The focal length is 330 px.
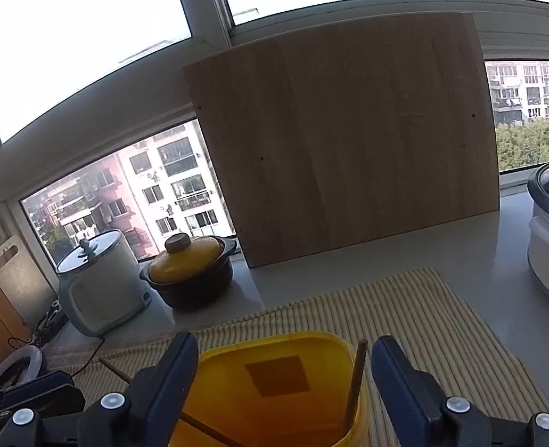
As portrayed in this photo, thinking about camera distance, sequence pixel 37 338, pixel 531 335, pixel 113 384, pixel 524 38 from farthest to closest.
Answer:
pixel 37 338, pixel 524 38, pixel 113 384, pixel 531 335

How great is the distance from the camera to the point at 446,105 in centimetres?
51.4

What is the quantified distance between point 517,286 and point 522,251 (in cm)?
10.0

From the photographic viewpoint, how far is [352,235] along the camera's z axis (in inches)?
24.29

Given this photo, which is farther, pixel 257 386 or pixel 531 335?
pixel 531 335

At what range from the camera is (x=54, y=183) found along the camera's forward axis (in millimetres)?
703

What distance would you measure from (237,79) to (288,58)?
0.307 ft

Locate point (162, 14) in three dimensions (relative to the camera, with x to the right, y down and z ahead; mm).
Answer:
(-219, -414, 523)

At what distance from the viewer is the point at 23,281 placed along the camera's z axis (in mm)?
678

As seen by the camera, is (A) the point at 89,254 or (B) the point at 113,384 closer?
(B) the point at 113,384

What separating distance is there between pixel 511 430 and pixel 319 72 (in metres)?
0.550

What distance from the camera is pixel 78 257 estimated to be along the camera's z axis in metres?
0.584

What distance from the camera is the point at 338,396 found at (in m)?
0.262

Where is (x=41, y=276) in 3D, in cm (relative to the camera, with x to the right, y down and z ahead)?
(-66.3, 13.5, 75.0)

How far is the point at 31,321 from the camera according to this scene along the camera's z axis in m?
0.665

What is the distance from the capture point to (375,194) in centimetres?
58.6

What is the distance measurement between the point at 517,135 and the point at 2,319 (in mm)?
1348

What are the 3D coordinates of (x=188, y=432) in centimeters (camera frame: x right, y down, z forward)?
(-6.7, 15.7, 20.7)

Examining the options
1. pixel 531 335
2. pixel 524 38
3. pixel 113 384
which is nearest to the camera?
pixel 531 335

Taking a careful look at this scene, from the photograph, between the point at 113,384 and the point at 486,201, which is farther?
the point at 486,201

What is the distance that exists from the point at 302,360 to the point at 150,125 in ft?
1.754

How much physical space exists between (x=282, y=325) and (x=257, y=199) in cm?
23.9

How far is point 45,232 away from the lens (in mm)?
762
